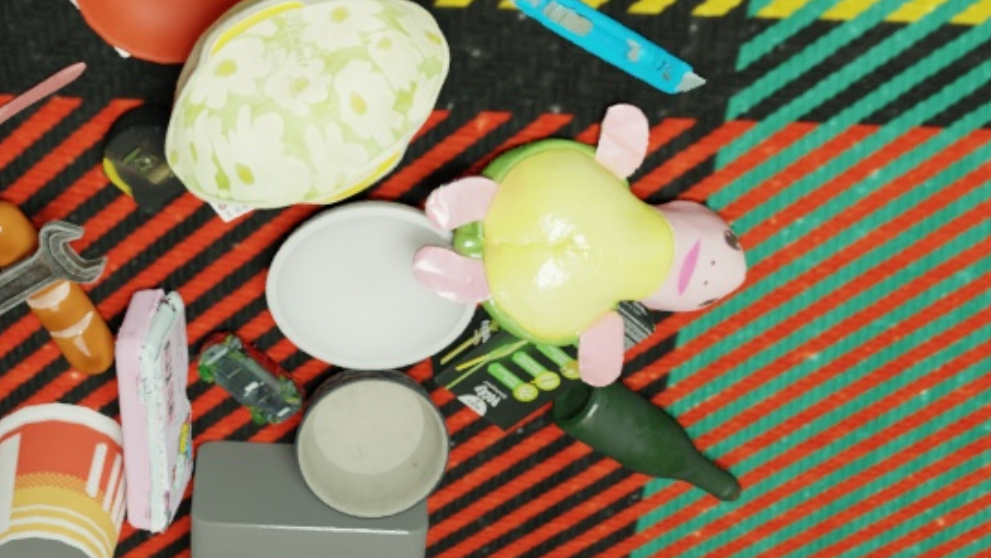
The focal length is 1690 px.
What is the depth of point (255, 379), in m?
1.256
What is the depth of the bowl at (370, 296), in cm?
120.6
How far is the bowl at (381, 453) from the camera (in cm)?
127.9
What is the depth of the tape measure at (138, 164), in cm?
115.0
